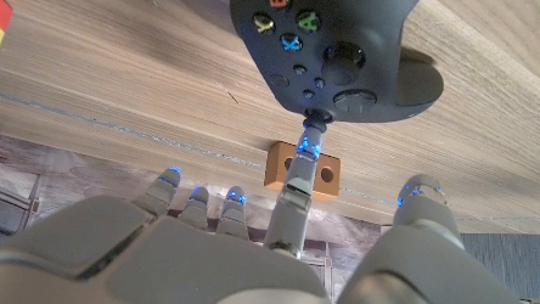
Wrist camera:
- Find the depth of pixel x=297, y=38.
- about 12.2 cm
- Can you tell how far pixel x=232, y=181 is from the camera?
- about 63.2 cm
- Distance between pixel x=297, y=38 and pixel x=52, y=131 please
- about 51.8 cm
